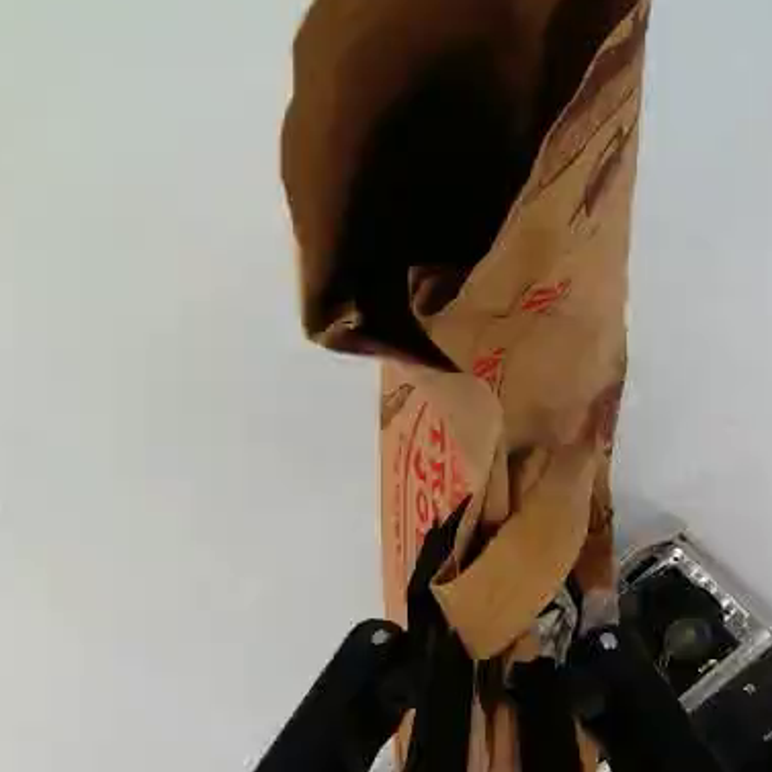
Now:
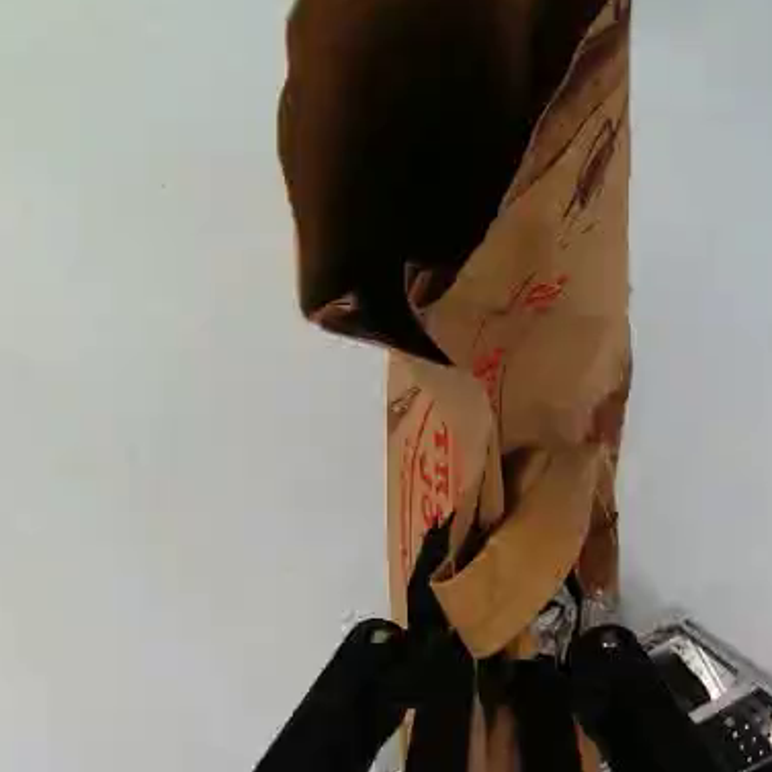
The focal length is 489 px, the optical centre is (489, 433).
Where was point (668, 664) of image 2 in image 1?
[664, 584]
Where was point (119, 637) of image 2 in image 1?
[87, 698]
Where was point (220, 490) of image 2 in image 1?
[121, 524]
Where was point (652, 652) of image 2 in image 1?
[644, 575]
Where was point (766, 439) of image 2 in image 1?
[737, 291]
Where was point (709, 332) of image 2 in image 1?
[647, 169]
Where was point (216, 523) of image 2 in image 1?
[132, 560]
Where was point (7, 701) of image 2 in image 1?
out of view
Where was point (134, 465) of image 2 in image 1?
[11, 524]
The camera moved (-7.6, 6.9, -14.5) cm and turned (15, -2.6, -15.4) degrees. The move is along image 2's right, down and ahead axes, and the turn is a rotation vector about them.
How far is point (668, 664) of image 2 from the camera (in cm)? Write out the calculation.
Same point in image 1: (664, 584)
Lens distortion: small
Without the rotation = (664, 584) rotated by (-15, 2.6, 15.4) degrees = (643, 797)
Disparity in y = 797 - 664 = 133 px
Pixels from centre = 797 - 433 = 364 px
Depth = (focal length * move down - pixels from centre * move ahead) / disparity = (489 * 6.9 - 364 * (-14.5)) / 133 = (3374.1 - (-5278)) / 133 = 8652.1 / 133 = 65.1 cm
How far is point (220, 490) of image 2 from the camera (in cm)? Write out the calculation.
Same point in image 1: (121, 524)
Lens distortion: small
Without the rotation = (121, 524) rotated by (-15, 2.6, 15.4) degrees = (106, 554)
Disparity in x = 106 - 220 = -114 px
Pixels from centre = 106 - 489 = -383 px
Depth = (focal length * move right - pixels from centre * move ahead) / disparity = (489 * (-7.6) - (-383) * (-14.5)) / (-114) = (-3716.4 - 5553.5) / (-114) = -9269.9 / (-114) = 81.3 cm
